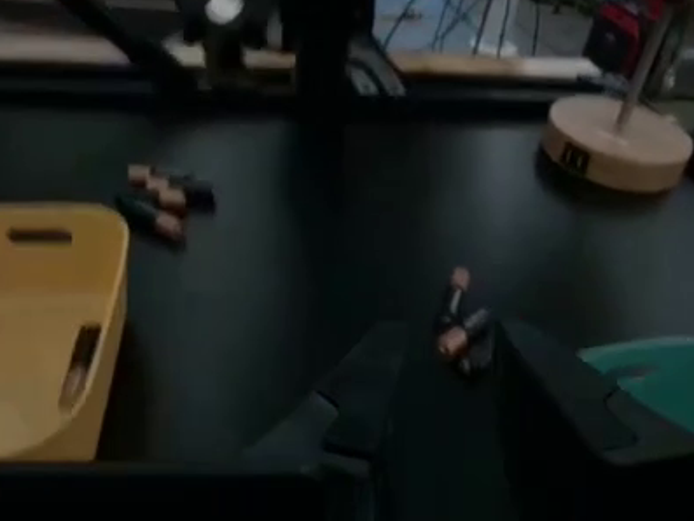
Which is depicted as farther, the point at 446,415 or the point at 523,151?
the point at 523,151

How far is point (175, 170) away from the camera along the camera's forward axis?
0.470 meters

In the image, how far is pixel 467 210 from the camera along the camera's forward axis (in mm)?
459

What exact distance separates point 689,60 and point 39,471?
3.545 metres

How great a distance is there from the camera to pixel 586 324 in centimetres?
36.9

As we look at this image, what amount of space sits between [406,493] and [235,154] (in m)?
0.325

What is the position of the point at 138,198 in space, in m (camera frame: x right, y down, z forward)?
(-0.149, -0.045, 0.418)

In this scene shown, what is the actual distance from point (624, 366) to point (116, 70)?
1.693 ft

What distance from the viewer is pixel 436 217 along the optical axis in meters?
0.447

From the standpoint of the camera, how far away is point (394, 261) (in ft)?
1.323

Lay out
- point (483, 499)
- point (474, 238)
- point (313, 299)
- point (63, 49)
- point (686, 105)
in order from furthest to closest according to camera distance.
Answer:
point (686, 105) → point (63, 49) → point (474, 238) → point (313, 299) → point (483, 499)

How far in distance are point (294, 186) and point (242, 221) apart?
0.203ft

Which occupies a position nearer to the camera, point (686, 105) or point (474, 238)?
point (474, 238)

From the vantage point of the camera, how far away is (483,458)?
0.289 m

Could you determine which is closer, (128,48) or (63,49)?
(128,48)

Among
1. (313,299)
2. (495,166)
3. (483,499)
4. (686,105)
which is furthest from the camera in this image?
(686,105)

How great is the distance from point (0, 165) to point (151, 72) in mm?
156

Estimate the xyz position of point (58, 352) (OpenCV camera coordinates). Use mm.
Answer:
(-154, 49, 316)

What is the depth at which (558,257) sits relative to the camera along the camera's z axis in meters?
0.420

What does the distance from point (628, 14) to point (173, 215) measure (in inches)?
119.57

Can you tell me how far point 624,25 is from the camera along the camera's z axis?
271.7 centimetres

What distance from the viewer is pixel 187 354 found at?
0.328 metres

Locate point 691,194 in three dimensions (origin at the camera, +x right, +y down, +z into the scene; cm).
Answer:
(32.3, -6.1, 51.1)
